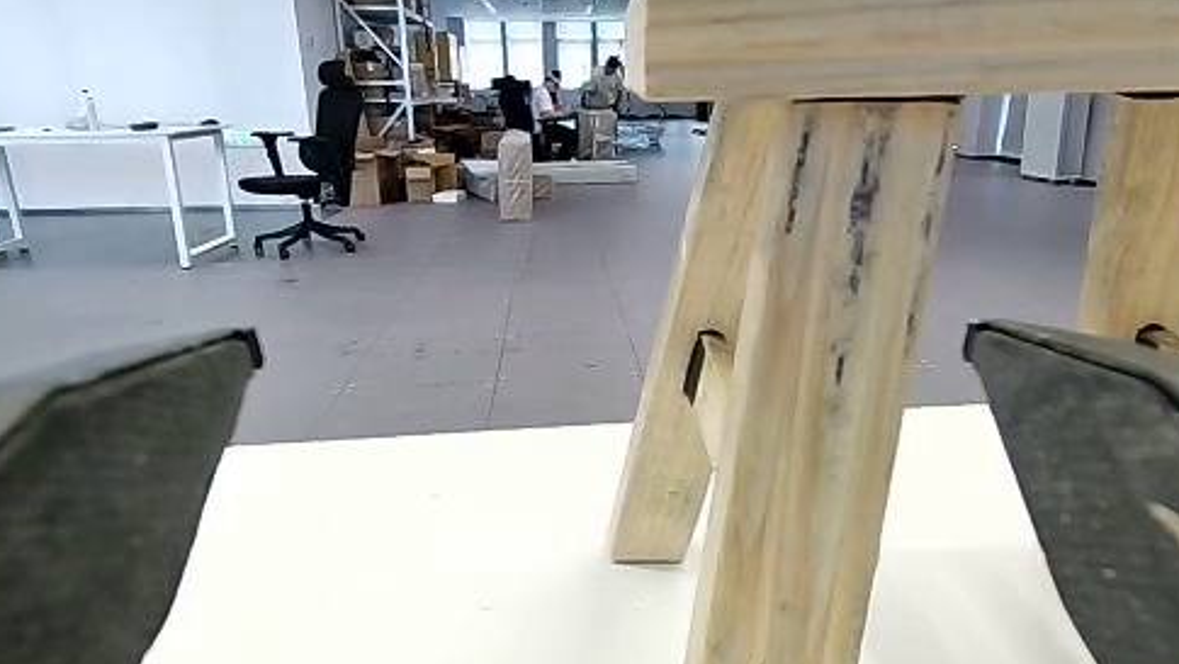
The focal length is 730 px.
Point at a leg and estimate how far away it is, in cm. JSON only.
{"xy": [849, 212], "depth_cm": 12.7}
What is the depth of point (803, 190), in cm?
12.6
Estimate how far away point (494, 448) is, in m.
0.442
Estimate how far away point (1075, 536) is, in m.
0.076
